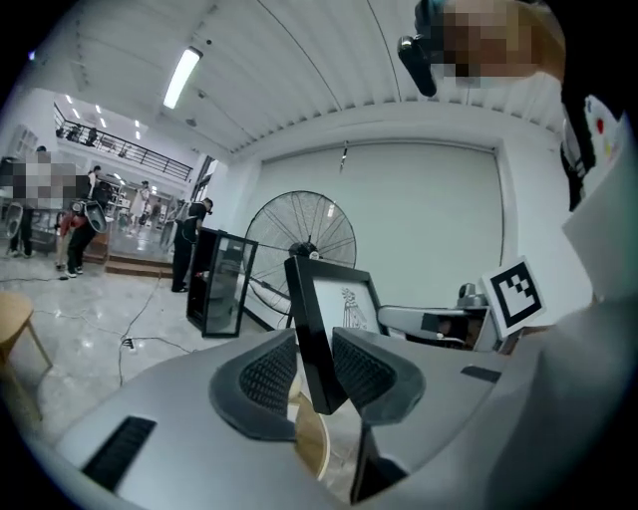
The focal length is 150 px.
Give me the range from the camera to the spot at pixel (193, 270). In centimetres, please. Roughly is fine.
129 cm
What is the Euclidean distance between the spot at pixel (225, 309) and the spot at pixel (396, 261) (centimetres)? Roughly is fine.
170 cm
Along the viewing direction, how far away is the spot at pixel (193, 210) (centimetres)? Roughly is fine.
177 cm
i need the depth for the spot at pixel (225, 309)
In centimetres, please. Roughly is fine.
133 cm
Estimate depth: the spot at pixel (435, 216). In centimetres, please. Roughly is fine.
113 cm
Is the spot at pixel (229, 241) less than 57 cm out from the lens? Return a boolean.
False
